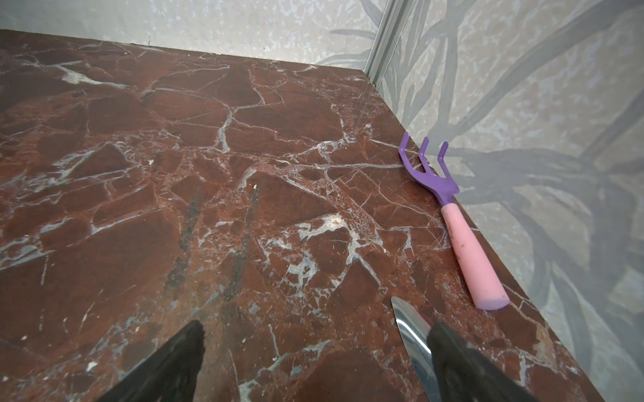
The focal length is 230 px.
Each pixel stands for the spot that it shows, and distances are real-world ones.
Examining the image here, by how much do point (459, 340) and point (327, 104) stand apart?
338 millimetres

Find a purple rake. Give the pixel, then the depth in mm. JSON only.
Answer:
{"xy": [453, 215], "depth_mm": 246}

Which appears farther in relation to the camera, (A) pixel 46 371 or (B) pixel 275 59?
(B) pixel 275 59

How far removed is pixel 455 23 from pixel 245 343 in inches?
18.18

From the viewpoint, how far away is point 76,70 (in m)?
0.28

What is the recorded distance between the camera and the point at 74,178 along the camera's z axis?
0.20 meters

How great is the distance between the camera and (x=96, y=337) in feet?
0.45

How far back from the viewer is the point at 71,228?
0.17 m

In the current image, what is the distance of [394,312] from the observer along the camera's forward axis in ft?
0.61

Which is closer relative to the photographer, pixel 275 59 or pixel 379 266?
pixel 379 266

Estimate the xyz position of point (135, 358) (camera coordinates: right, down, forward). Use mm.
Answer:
(-108, 88, 137)

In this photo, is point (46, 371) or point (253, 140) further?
point (253, 140)

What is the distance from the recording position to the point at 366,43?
46.5 centimetres

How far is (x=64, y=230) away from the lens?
0.17m

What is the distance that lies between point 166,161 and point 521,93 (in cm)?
40.2

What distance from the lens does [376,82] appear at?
1.637 feet

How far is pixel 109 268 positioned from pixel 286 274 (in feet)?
0.41

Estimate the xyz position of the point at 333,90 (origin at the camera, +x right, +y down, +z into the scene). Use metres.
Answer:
(0.034, -0.179, 0.388)
